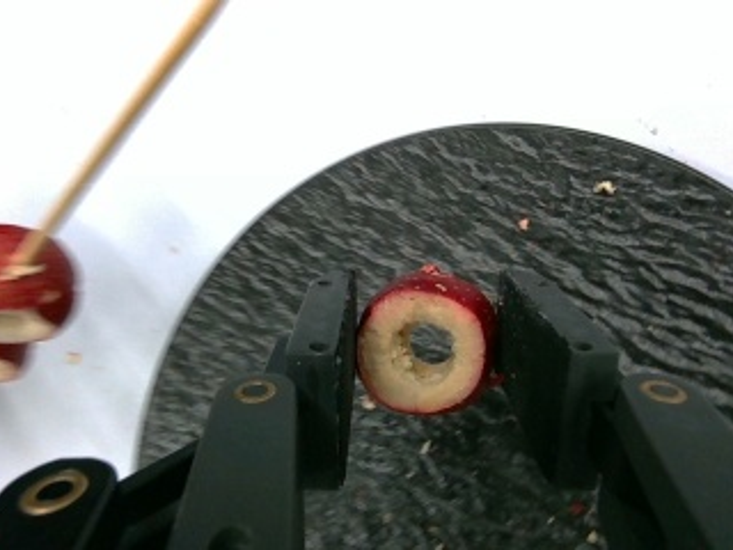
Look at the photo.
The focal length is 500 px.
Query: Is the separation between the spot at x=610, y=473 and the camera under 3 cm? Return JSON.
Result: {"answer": false}
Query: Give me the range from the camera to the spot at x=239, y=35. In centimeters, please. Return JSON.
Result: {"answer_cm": 23.6}
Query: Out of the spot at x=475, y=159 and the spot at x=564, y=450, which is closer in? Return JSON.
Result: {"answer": "spot at x=564, y=450"}
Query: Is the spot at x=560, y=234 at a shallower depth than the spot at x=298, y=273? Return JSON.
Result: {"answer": true}
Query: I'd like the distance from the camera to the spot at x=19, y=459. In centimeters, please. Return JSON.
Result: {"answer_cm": 20.5}
